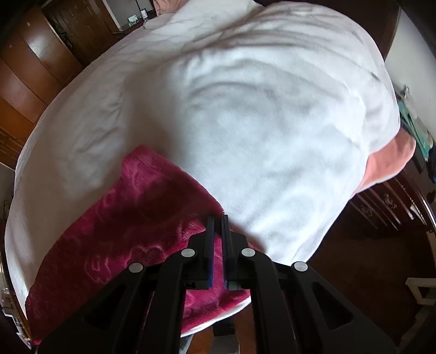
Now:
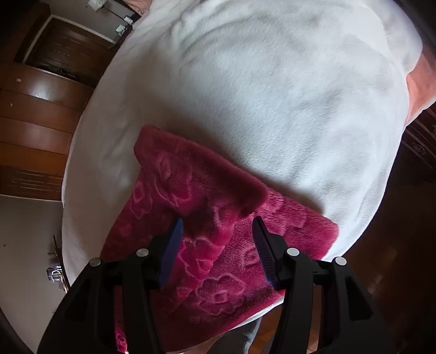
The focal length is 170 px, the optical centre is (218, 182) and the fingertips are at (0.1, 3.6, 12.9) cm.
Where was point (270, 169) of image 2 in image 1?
[232, 214]
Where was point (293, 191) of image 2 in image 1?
[245, 232]
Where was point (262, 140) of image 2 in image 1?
[233, 192]
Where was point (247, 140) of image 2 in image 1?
[221, 189]
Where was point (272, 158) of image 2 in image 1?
[236, 207]
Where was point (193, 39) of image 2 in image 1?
[204, 82]
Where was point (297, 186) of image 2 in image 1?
[249, 230]
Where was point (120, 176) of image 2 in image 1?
[92, 176]
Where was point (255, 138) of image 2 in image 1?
[228, 189]
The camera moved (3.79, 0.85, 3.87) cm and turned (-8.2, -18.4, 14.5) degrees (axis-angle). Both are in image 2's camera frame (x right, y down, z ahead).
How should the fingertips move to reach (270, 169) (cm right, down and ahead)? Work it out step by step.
Match in image 1: (232, 214)
Lens distortion: small
Corrected for the turn = (232, 214) rotated by (8.2, 18.4, -14.5) degrees = (295, 179)
Parallax in x = 295 − 270 = 25 px
Pixels from centre = 295 − 218 = 77 px
Depth = (focal length × move right − pixels from centre × move ahead) / parallax = (170 × 3.79 − 77 × 3.87) / 25 = (644.3 − 297.99) / 25 = 346.31 / 25 = 13.9 cm
Right of the camera ≈ 4.4 cm
Down from the camera ≈ -1.1 cm
From the fingertips = (right, down, depth) − fingertips = (4.4, -1.1, 13.9) − (0.1, 3.6, 12.9) = (4.3, -4.7, 1.0) cm
Would the fingertips close on that exact spot? no
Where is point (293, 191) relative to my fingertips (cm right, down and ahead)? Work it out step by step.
Match in image 1: (245, 232)
Lens distortion: too large to triangulate
Estimated depth ≈ 14.1 cm
Right of the camera ≈ 6.7 cm
Down from the camera ≈ 0.8 cm
From the fingertips = (right, down, depth) − fingertips = (6.7, 0.8, 14.1) − (0.1, 3.6, 12.9) = (6.6, -2.8, 1.2) cm
Would the fingertips close on that exact spot? no
